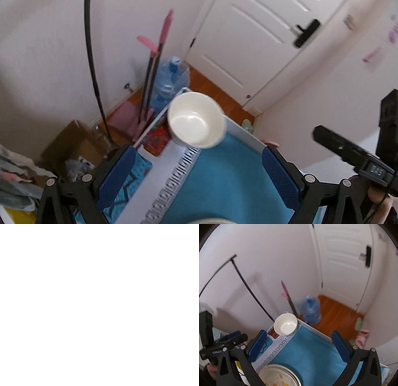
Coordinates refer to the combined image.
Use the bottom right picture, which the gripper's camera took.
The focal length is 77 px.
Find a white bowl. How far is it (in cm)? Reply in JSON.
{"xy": [286, 325], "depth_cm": 36.5}
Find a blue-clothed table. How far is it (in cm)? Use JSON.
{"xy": [308, 351], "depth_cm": 27.9}
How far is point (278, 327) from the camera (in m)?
0.347
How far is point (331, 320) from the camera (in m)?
1.113
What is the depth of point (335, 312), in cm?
117.8
